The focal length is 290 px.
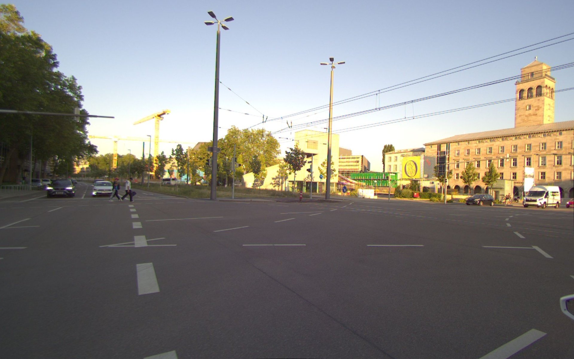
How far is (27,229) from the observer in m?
7.91

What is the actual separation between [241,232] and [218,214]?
4.47 m

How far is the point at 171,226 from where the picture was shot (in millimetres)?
9260

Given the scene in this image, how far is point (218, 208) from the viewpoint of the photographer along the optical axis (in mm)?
15049

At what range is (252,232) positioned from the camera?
8340mm

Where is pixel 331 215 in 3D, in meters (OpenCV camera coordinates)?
(1.86, 1.45, 13.04)

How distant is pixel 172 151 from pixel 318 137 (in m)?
36.9

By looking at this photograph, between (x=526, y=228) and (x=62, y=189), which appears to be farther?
(x=62, y=189)

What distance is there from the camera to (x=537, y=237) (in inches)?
352

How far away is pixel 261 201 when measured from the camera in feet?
67.6

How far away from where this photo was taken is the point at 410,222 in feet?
37.7

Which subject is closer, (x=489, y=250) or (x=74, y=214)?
(x=489, y=250)

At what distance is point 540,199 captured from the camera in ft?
115

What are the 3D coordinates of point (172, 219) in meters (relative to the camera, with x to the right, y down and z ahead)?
(-4.30, 1.33, 10.88)

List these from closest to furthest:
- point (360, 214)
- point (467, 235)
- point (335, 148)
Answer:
1. point (467, 235)
2. point (360, 214)
3. point (335, 148)

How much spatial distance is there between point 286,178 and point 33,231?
167ft

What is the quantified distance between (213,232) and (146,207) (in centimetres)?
829

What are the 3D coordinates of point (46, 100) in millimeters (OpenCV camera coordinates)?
(-26103, -8422, 31604)

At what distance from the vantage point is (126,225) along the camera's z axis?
912 centimetres

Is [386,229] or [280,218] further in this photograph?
[280,218]

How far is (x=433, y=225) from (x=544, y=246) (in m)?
3.54

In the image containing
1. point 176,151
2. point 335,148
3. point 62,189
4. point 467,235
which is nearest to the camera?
point 467,235

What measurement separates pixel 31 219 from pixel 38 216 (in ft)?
2.77
